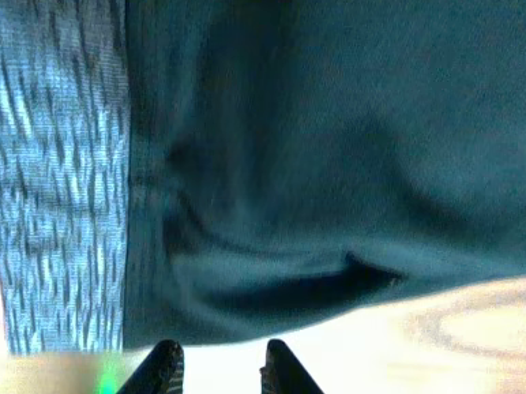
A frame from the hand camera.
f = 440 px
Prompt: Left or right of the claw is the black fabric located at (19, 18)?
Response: I'd say left.

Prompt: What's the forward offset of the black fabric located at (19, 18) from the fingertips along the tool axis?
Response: 1.9 cm from the fingertips.

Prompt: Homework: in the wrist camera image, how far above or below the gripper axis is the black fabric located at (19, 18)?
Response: You need 6.7 cm up.

